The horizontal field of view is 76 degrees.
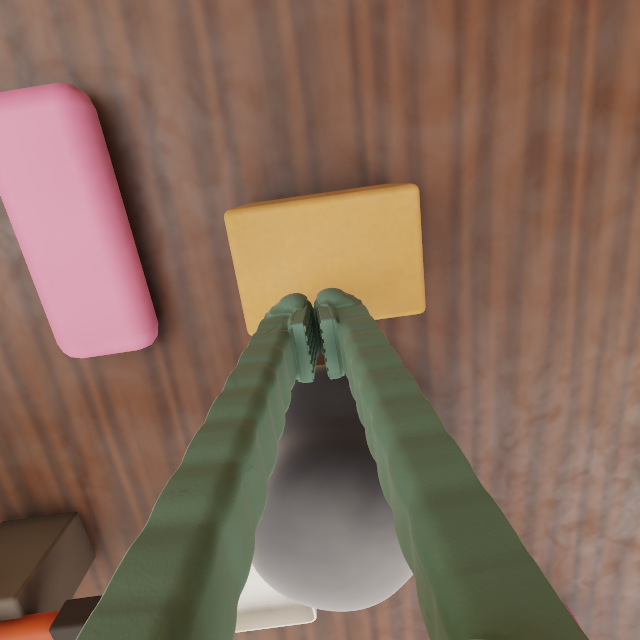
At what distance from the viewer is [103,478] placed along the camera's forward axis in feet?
1.462

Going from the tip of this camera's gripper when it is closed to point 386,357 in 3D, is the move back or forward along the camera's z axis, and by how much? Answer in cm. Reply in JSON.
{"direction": "back", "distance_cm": 8.5}

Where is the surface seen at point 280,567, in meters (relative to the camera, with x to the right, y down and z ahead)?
(-0.033, 0.208, 0.341)

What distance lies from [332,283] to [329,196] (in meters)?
0.057

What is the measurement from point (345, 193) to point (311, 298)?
73 millimetres

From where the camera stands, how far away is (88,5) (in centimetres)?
30.9

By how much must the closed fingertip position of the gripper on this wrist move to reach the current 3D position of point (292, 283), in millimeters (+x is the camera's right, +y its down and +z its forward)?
(-17, -29, 46)

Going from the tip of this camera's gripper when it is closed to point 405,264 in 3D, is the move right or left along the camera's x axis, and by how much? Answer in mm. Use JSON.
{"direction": "right", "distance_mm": 60}

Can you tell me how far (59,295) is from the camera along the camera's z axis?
33.9 cm

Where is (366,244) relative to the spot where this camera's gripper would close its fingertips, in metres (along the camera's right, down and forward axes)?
(0.033, -0.055, 0.039)

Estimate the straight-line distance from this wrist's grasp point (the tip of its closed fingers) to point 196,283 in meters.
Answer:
0.189

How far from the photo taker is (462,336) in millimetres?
402

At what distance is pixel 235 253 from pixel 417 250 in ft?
0.402

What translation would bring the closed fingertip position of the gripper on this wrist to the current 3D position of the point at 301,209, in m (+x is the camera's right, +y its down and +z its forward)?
(-0.010, -0.076, 0.030)

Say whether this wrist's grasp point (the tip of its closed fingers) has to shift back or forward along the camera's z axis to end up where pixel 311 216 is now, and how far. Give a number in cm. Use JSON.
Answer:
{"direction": "forward", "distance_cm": 3.2}

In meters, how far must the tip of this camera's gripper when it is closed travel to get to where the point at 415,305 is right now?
0.088

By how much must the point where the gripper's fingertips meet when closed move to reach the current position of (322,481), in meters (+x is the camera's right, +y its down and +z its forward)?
(0.004, 0.114, 0.064)

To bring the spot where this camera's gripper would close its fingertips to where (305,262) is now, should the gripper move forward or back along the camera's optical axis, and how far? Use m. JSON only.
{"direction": "forward", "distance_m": 0.041}

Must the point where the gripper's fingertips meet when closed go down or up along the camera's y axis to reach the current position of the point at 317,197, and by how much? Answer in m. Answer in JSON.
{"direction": "up", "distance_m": 0.084}

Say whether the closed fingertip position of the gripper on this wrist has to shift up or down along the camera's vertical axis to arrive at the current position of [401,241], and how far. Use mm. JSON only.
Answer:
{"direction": "up", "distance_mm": 57}
